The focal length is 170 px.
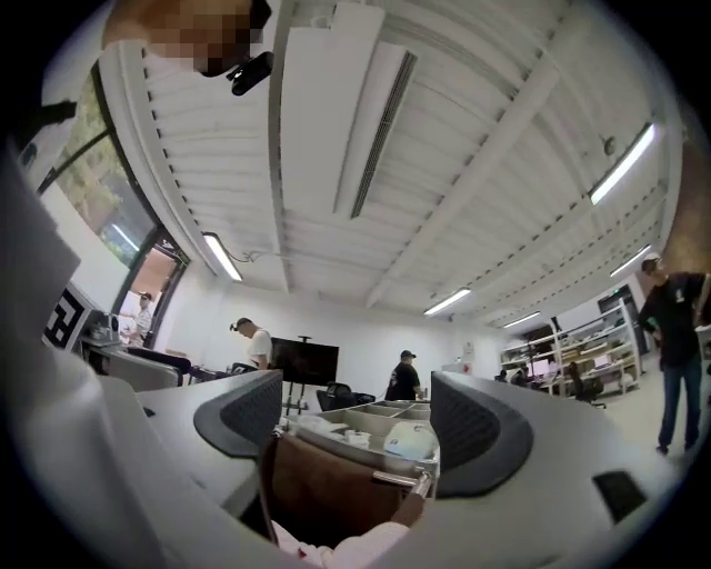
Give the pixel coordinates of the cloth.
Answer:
(344,548)

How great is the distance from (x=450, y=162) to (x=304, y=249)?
217.7cm

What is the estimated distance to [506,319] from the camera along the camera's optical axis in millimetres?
4105

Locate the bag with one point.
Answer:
[327,489]

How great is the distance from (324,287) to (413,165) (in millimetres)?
2731

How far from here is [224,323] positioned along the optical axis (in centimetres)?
289.8

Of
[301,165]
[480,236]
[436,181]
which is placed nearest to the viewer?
[301,165]

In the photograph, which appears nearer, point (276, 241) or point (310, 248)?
point (276, 241)

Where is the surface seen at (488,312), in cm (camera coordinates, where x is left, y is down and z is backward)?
(-334.5, 64.8, -374.5)

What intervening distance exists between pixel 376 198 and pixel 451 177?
0.806m

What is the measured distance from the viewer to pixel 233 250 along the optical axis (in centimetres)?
249.4

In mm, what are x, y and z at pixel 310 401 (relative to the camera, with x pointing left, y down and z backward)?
(909, 2063, -2630)

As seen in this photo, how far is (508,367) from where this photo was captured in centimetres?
377.1

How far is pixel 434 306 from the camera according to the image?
3.052 m

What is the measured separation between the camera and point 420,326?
3983 millimetres

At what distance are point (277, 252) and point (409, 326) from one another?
10.627ft

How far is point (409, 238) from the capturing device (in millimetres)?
2150

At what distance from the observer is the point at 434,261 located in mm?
2509

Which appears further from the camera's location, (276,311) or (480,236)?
(276,311)
